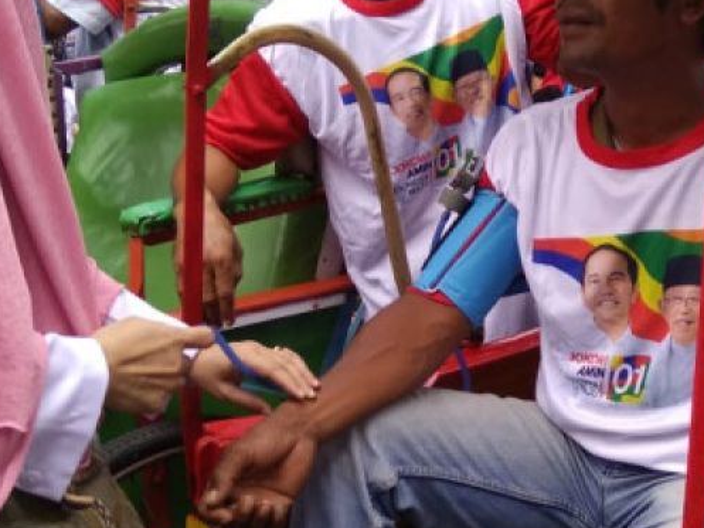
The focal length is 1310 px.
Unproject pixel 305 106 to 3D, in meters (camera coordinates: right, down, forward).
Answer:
(-0.10, -0.34, 2.91)

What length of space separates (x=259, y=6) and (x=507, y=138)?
1.70 m

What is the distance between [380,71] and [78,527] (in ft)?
5.18

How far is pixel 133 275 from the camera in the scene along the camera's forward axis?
9.48ft

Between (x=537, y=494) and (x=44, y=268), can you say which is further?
(x=537, y=494)

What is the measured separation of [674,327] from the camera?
1968mm

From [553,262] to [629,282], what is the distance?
15cm

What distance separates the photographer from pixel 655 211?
79.8 inches

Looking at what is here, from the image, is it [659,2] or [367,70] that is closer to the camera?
[659,2]

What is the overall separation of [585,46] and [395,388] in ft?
2.10

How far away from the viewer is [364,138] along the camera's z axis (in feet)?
9.47

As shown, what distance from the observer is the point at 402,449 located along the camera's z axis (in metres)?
2.15

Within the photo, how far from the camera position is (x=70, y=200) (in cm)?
159

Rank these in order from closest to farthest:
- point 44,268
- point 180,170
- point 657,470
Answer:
point 44,268, point 657,470, point 180,170

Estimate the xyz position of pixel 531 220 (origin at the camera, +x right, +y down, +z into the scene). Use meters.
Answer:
(0.30, -0.07, 2.20)

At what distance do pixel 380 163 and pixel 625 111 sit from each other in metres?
0.63

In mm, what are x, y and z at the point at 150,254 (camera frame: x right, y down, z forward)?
(-468, -22, 3192)

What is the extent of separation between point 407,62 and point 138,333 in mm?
1494

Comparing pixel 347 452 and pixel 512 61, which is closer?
pixel 347 452

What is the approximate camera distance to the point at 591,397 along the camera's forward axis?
2092mm

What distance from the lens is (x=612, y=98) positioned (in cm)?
214

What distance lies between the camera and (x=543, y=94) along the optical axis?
10.8 feet

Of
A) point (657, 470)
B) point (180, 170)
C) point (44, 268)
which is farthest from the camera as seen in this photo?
point (180, 170)
